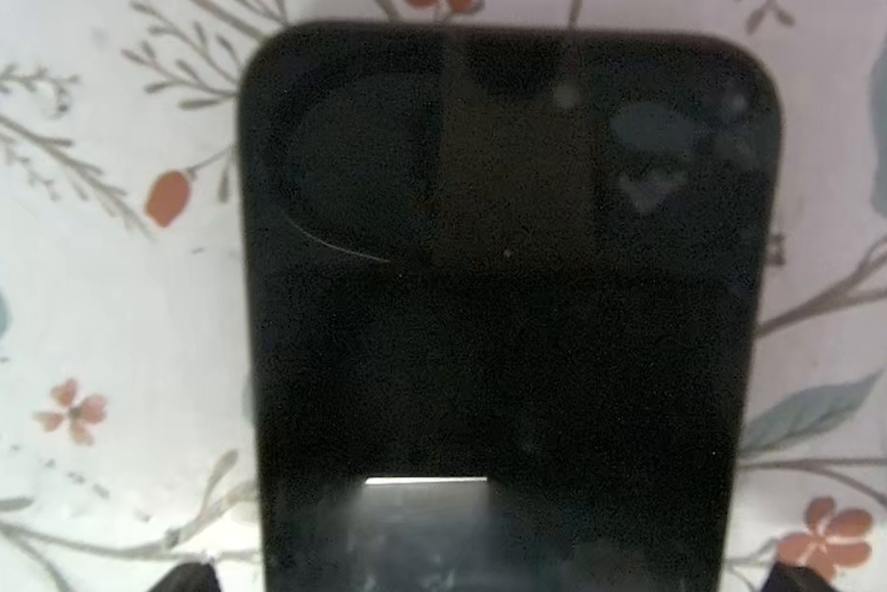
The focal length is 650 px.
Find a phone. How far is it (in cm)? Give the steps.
Location: (511, 192)
Opposite edges: (257, 426), (739, 426)
Apparent size = 739 - 257 = 482 px
Actual size ~ 6.9 cm
Depth = focal length * actual size / apparent size = 650 * 6.9 / 482 = 9.3 cm
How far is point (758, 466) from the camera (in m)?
0.11
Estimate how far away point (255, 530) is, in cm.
10.7
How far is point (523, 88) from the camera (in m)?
0.08
